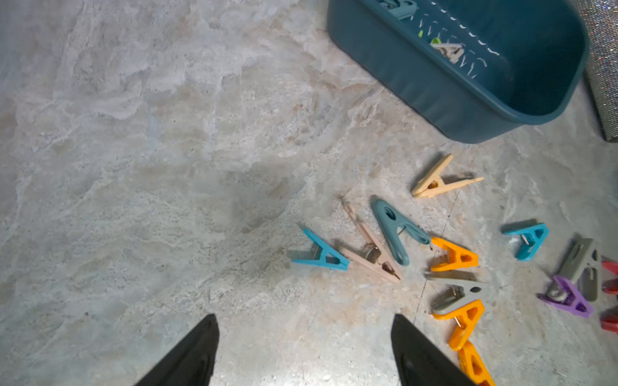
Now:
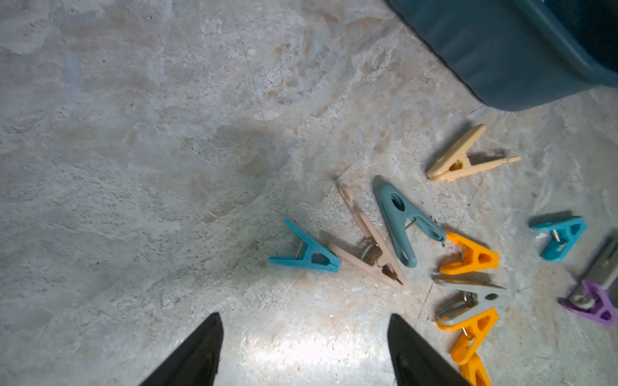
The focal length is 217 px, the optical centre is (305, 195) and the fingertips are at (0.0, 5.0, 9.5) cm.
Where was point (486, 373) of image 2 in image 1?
[482, 361]
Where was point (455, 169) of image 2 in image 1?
[432, 187]
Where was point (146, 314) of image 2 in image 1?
[197, 307]
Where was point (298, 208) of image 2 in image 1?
[313, 221]
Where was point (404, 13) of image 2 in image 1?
[383, 80]
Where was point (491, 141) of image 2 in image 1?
[460, 166]
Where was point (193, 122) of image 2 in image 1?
[234, 160]
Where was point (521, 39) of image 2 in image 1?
[464, 96]
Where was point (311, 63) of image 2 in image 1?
[318, 116]
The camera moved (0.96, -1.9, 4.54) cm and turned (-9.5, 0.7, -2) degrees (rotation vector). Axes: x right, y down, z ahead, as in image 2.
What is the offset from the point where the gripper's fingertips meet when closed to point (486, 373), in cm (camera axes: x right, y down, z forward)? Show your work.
In image 1: (482, 361)
Lens distortion: small
Without the rotation = (482, 361) rotated by (9.5, -0.7, 2) degrees = (455, 314)
Shift in y = 314 - 373 = -59 px
Pixels from centre = 314 - 195 = 119 px
Depth = (focal length * move down - pixels from centre * move ahead) / shift = (217 * (-1.9) - 119 * 4.54) / (-59) = (-412.3 - 540.26) / (-59) = -952.56 / (-59) = 16.1 cm
Right of the camera: about 13.6 cm
Down from the camera: about 12.4 cm
From the fingertips = (right, down, depth) - fingertips = (13.6, 12.4, 16.1) - (0.0, 5.0, 9.5) = (13.6, 7.4, 6.6) cm
Would closing now pinch that exact spot? no
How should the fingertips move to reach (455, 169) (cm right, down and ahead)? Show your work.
In image 1: (432, 187)
Lens distortion: small
Without the rotation = (432, 187) rotated by (9.5, -0.7, 2) degrees = (432, 155)
Shift in x = 432 - 455 = -23 px
Pixels from centre = 432 - 305 = 127 px
Depth = (focal length * move right - pixels from centre * move ahead) / shift = (217 * 0.96 - 127 * 4.54) / (-23) = (208.32 - 576.58) / (-23) = -368.26 / (-23) = 16.0 cm
Right of the camera = (x - centre x) * depth / focal length = (455 - 305) * 16.0 / 217 = 11.1 cm
Down from the camera = (y - centre y) * depth / focal length = (169 - 195) * 16.0 / 217 = -1.9 cm
From the fingertips = (right, down, depth) - fingertips = (11.1, -1.9, 16.0) - (0.0, 5.0, 9.5) = (11.1, -6.9, 6.5) cm
Would closing now pinch that exact spot? no
